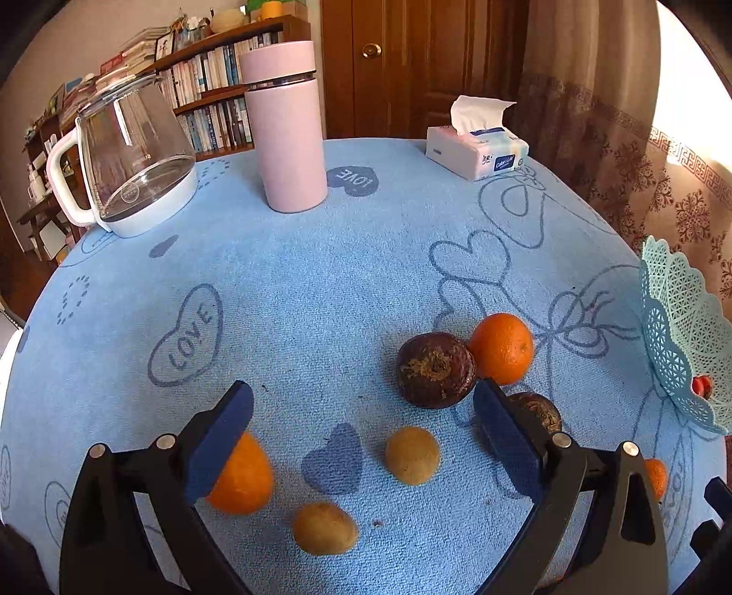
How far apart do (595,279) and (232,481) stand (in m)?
0.307

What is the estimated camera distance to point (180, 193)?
0.262 meters

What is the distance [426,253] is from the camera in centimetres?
21.2

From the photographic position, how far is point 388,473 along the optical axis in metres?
0.117

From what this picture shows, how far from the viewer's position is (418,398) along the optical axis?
0.130m

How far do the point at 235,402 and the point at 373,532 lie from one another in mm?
86

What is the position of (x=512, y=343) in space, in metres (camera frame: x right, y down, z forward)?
(0.075, 0.021, 0.127)

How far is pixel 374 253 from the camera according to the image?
0.213 meters

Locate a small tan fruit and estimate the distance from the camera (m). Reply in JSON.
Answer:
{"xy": [412, 456], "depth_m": 0.104}

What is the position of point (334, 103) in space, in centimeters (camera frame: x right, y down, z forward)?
(-12.2, -83.6, 96.9)

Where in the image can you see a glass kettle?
[133, 160]

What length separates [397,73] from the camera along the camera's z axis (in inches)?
33.22

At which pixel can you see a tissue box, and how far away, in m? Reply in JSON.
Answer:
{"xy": [478, 149], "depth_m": 0.271}

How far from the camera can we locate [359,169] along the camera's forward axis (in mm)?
310

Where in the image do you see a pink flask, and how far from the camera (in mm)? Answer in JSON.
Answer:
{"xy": [286, 124], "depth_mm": 190}

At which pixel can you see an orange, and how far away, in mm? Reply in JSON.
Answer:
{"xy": [243, 476], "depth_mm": 91}

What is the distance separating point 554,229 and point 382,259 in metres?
0.195

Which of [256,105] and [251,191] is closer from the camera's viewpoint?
[256,105]

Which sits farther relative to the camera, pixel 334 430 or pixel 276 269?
pixel 276 269

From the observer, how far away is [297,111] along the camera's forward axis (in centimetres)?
18.5

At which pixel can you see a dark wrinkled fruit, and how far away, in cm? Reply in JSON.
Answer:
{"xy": [435, 369], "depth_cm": 13.0}

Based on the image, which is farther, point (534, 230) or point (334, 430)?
point (534, 230)

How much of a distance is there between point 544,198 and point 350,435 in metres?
0.343
